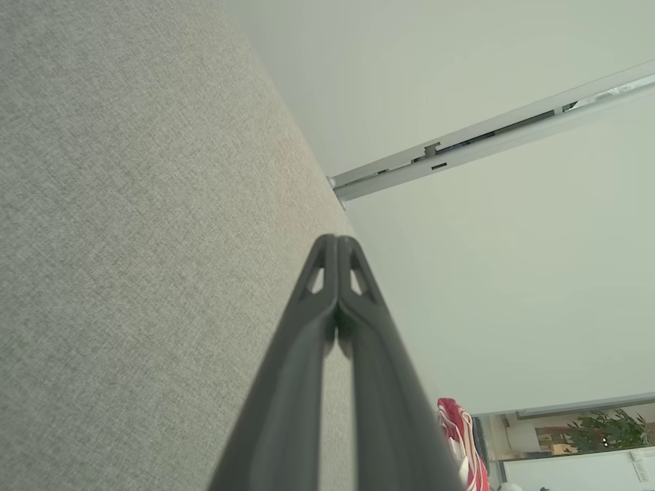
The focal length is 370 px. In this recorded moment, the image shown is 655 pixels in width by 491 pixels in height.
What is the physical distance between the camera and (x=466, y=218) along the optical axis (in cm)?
89.3

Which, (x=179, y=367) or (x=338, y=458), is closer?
(x=179, y=367)

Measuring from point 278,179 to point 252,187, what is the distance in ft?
0.16

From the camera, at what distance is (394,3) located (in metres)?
0.64

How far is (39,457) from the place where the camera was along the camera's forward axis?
0.450 ft

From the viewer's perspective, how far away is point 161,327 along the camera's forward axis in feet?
0.63

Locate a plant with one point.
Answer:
(603, 429)

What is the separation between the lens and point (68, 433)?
147mm

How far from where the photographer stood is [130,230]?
0.19 m

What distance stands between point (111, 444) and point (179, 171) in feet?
0.49

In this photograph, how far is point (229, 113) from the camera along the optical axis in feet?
0.97

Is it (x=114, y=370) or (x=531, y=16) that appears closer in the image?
(x=114, y=370)

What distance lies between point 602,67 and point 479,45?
0.23 meters

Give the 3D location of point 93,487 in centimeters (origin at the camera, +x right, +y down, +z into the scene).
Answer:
(-9.8, 10.1, 15.2)

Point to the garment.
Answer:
[466, 452]

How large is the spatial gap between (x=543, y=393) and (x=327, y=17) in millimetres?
1274

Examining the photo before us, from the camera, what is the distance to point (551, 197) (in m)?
0.83

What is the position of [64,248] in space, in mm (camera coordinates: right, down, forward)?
(-115, 1, 158)

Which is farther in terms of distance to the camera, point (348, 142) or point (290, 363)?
point (348, 142)
